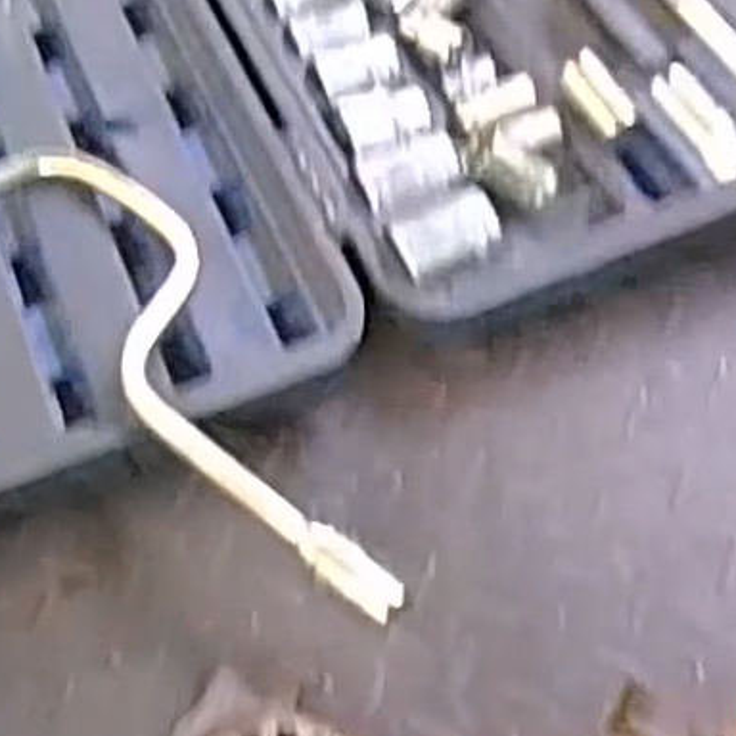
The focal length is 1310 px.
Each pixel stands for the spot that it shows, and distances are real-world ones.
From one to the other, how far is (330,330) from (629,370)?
0.135m

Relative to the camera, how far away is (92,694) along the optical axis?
517mm

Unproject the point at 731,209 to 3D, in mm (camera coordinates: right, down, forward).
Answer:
(160, -70, 586)

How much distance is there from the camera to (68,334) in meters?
0.593

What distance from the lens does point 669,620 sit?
1.734 feet

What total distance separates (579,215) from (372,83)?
12.5cm

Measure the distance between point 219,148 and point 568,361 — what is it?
200 millimetres

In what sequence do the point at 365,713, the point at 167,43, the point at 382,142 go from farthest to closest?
the point at 167,43, the point at 382,142, the point at 365,713

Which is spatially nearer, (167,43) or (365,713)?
(365,713)

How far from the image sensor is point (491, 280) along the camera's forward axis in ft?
1.864

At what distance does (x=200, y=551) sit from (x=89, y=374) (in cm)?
9.4

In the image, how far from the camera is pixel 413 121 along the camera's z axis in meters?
0.630

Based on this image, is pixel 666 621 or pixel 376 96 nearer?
pixel 666 621

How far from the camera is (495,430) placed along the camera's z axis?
0.568 m

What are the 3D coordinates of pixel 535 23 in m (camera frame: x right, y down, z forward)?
(0.084, -0.174, 0.659)

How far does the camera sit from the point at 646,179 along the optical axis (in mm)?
606

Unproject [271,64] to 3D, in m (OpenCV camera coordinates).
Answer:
(-0.049, -0.154, 0.655)

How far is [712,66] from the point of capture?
0.625m

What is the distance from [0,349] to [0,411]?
0.114 feet

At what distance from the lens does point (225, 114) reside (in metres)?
0.649

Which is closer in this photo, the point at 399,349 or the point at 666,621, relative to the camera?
the point at 666,621

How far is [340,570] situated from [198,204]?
228 mm

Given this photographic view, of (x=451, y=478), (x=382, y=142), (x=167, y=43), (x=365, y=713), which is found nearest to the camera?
(x=365, y=713)
